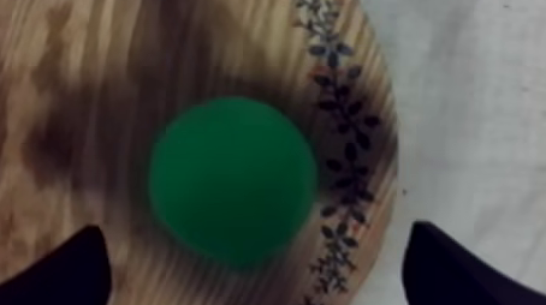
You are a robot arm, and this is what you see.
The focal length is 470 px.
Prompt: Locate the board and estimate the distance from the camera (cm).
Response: (28, 117), 20.4 centimetres

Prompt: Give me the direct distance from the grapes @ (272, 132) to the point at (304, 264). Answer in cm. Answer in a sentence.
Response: This photo doesn't show any grapes.

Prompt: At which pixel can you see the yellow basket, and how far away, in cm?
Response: I can't tell, because I don't see any yellow basket.

